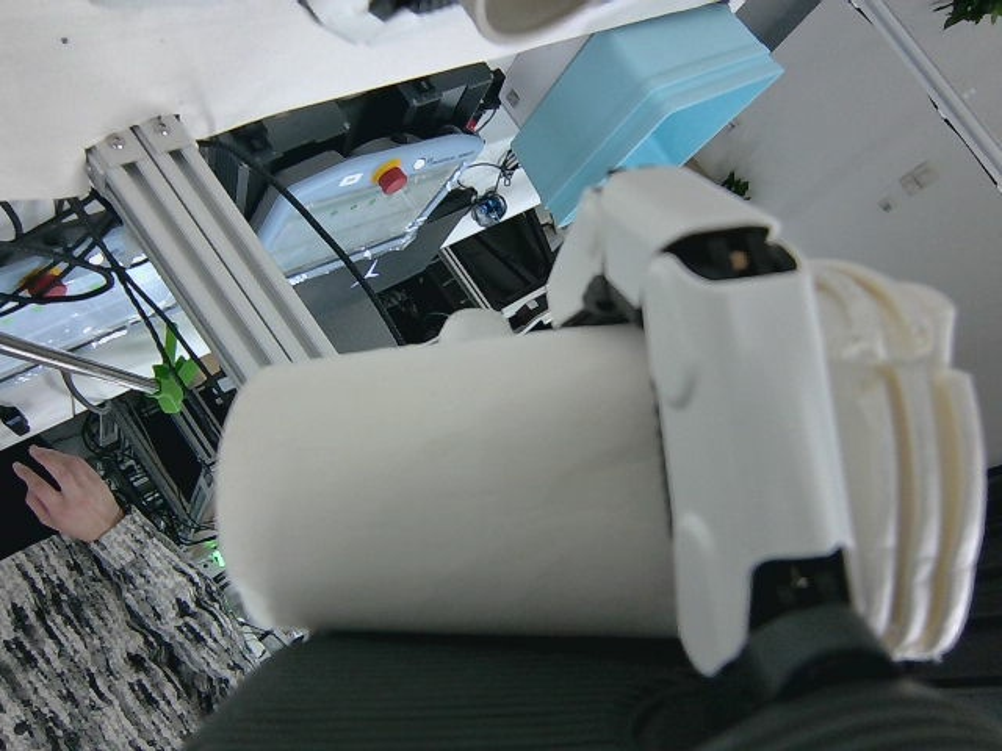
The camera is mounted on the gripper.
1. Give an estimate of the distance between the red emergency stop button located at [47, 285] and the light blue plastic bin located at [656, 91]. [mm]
609
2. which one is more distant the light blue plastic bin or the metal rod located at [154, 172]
light blue plastic bin
